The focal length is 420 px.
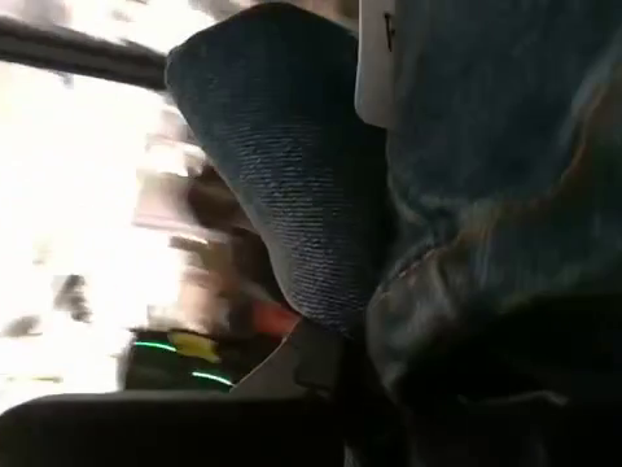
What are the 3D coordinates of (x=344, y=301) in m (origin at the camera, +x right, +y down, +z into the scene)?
(0.007, 0.015, 0.092)

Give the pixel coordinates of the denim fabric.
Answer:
[530,169]

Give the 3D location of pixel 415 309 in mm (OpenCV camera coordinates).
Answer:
(19, 14, 76)

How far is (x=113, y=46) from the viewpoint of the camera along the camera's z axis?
43.1cm

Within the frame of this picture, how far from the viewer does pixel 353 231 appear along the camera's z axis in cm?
9.7

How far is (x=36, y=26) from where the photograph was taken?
411 mm

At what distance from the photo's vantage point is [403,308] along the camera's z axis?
78 millimetres

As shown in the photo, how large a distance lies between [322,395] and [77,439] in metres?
0.032

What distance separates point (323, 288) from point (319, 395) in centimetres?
3.8

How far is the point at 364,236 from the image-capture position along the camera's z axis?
0.315ft

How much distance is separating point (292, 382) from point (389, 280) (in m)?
0.035

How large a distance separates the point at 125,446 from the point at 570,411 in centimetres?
3.9

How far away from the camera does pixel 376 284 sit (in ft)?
0.295

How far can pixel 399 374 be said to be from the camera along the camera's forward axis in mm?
74

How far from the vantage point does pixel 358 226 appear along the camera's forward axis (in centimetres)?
9.7
